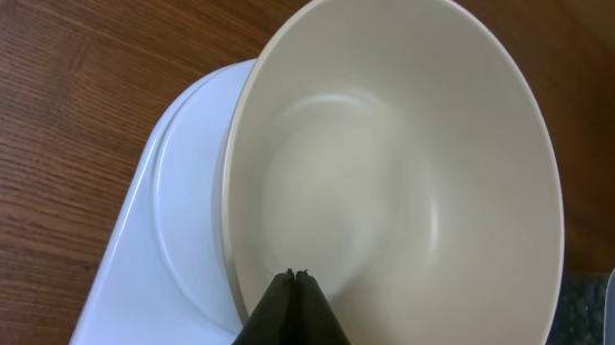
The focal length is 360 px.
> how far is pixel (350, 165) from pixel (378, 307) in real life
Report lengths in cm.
6.4
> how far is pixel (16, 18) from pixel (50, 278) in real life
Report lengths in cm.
11.9
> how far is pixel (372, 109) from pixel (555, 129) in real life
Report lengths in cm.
32.1
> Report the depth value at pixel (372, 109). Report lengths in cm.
16.3
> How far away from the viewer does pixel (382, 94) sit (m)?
0.160
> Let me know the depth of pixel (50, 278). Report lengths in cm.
15.7
